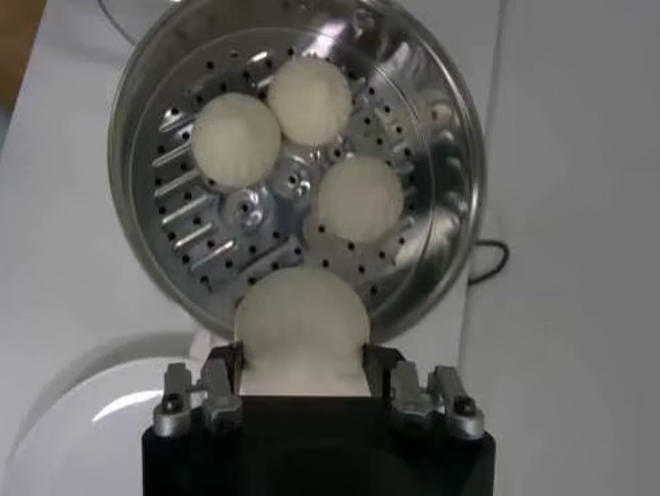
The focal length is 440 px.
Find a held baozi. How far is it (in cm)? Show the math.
Pixel: (299, 328)
Edge pixels: (236, 330), (369, 330)
Size in the image = 369 - 236 = 133 px
Physical size: about 7.2 cm
Depth = focal length * physical size / size in the image = 440 * 7.2 / 133 = 23.8 cm
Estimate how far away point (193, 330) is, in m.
0.507
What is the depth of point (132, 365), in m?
0.465
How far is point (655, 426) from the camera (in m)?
0.615
